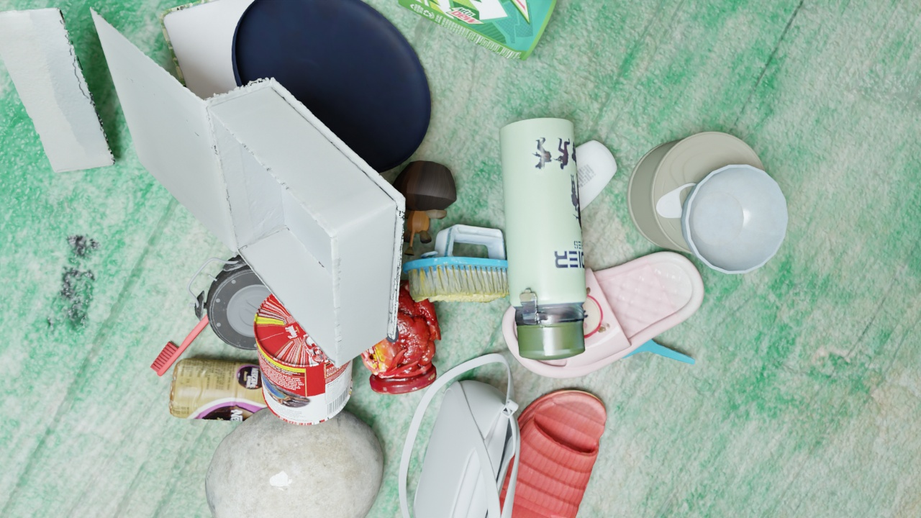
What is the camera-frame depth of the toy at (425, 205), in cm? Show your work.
Edge pixels: (415, 160), (429, 242)
Physical size across the view: about 8.6 cm
Apparent size = sqrt((429 - 415)^2 + (242 - 160)^2) = 83 px
Focal length: about 660 px
Depth = focal length * physical size / apparent size = 660 * 8.6 / 83 = 68.4 cm
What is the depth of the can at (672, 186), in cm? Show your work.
Edge pixels: (738, 137), (647, 239)
Physical size across the view: about 14.7 cm
Apparent size = sqrt((738 - 647)^2 + (239 - 137)^2) = 137 px
Depth = focal length * physical size / apparent size = 660 * 14.7 / 137 = 70.8 cm
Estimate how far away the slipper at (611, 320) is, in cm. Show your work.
Edge pixels: (513, 356), (697, 268)
Physical size across the view: about 21.6 cm
Apparent size = sqrt((697 - 513)^2 + (356 - 268)^2) = 204 px
Depth = focal length * physical size / apparent size = 660 * 21.6 / 204 = 69.9 cm
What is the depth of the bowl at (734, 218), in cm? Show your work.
Edge pixels: (734, 164), (734, 273)
Physical size across the view: about 10.9 cm
Apparent size = 273 - 164 = 109 px
Depth = focal length * physical size / apparent size = 660 * 10.9 / 109 = 66.0 cm
